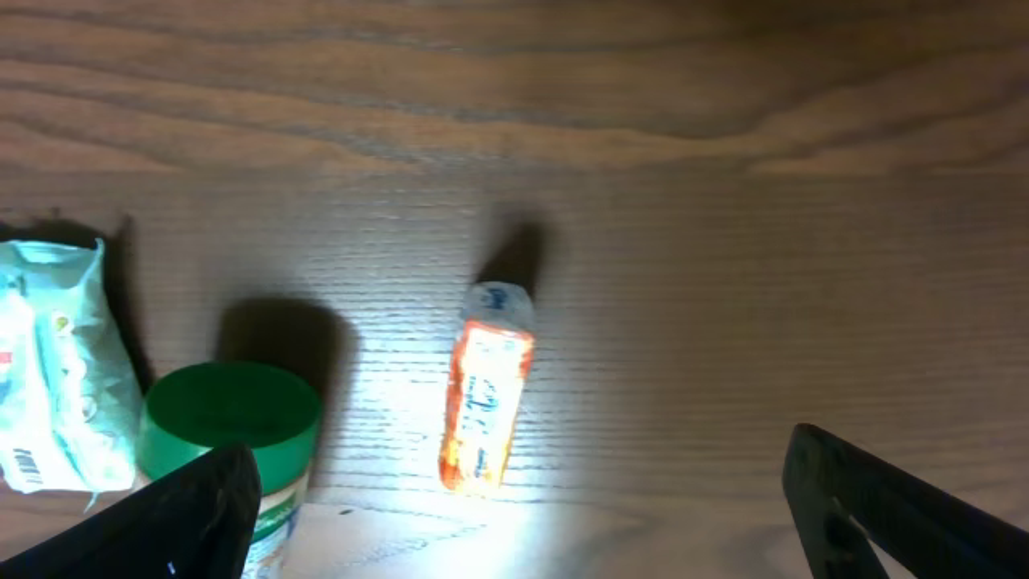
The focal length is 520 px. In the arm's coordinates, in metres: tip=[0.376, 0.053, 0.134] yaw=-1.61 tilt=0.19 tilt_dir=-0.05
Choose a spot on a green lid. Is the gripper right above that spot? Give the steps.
Green lid: pixel (219, 402)
Going straight down, the gripper lands at: (510, 321)
Offset right in the picture ~ -0.118 m
Offset up in the picture ~ -0.039 m
Picture right, in the arm's axes = (cos(yaw), sin(yaw)) = (cos(-1.61), sin(-1.61)) = (-0.039, -0.999)
Picture up, in the arm's axes = (-sin(yaw), cos(yaw)) = (0.999, -0.039)
Move = offset right * picture right + offset up * picture up = -0.118 * (-0.039, -0.999) + (-0.039) * (0.999, -0.039) = (-0.034, 0.119) m
New position = tip + move = (0.376, 0.053) + (-0.034, 0.119) = (0.342, 0.172) m
Length of the move = sqrt((-0.034)**2 + 0.119**2) = 0.124 m
Lined up (within 0.02 m)? 0.124 >= 0.02, so no
